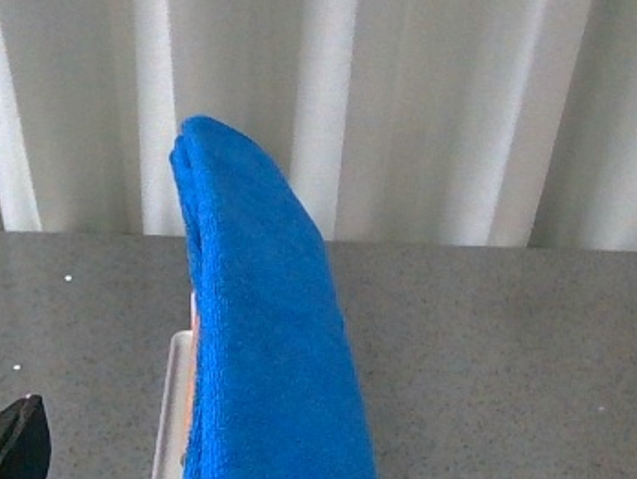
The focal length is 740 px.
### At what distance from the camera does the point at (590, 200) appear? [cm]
about 76.8 centimetres

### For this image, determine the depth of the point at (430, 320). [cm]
about 63.1 centimetres

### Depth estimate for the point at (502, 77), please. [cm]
about 66.9 centimetres

